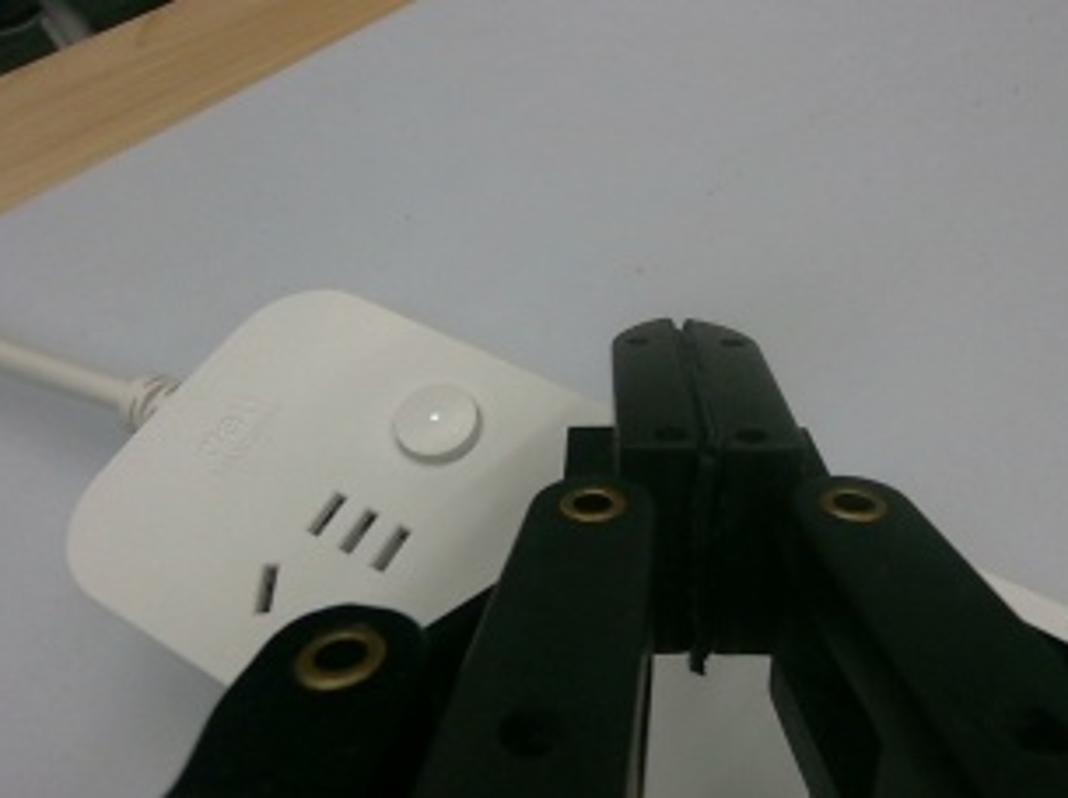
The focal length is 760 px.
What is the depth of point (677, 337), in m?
0.111
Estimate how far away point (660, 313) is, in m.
0.184
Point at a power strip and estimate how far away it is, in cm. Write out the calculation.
Location: (323, 481)
Endpoints: (199, 664), (435, 333)
Size in pixels = √((435 − 199)² + (664 − 333)²) = 407 px
Actual size ≈ 6.5 cm
Depth = focal length × actual size / size in pixels = 760 × 6.5 / 407 = 12.1 cm
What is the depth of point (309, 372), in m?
0.136
